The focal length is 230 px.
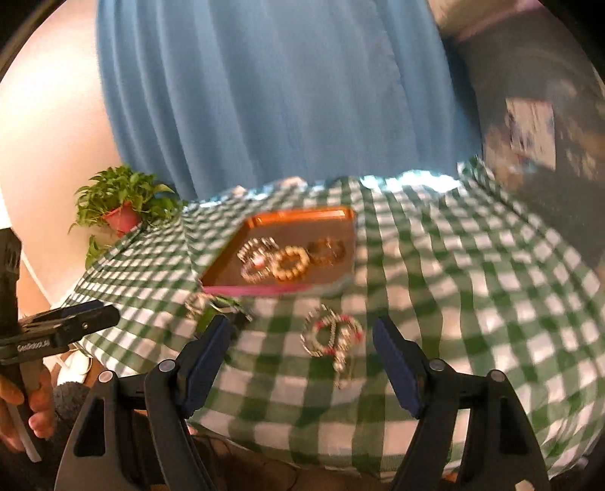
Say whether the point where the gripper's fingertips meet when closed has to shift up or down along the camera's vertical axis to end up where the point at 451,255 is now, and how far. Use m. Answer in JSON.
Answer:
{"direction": "up", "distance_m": 0.038}

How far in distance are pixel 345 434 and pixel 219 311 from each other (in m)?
0.200

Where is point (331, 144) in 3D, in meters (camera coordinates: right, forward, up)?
(0.079, 0.560, 0.297)

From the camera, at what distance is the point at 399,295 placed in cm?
25.8

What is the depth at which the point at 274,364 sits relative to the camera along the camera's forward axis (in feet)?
0.744

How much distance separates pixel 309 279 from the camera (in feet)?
1.099

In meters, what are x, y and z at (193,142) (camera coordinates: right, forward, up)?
(-0.360, 0.647, 0.382)

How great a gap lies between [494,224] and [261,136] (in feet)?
2.151

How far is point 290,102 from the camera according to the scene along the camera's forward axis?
51.2 cm

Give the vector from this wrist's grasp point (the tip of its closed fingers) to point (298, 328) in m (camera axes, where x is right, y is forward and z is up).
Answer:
(-0.005, 0.133, -0.047)

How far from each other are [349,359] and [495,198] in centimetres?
50.1

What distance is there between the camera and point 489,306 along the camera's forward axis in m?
0.207

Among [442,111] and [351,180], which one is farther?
[351,180]

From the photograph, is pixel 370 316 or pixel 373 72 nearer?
pixel 370 316

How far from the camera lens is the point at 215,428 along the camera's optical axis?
168 mm

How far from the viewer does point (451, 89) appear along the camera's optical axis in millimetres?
357

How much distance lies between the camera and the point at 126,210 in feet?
2.099

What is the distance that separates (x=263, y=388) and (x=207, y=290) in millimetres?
194

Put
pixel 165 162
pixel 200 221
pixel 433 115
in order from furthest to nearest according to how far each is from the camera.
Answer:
pixel 165 162 > pixel 200 221 > pixel 433 115

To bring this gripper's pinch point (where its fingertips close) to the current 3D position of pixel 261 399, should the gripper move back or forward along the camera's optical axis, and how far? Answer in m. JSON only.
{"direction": "forward", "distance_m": 0.064}

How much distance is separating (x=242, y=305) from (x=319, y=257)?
0.470 feet

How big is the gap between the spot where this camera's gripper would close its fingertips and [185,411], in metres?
0.084

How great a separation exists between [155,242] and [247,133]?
1.422 ft

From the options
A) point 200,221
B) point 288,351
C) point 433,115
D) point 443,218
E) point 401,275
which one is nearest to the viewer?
point 288,351

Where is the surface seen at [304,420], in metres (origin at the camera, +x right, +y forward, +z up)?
(0.003, 0.165, -0.142)

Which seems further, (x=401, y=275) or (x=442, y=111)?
(x=442, y=111)

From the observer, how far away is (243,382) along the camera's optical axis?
213 mm
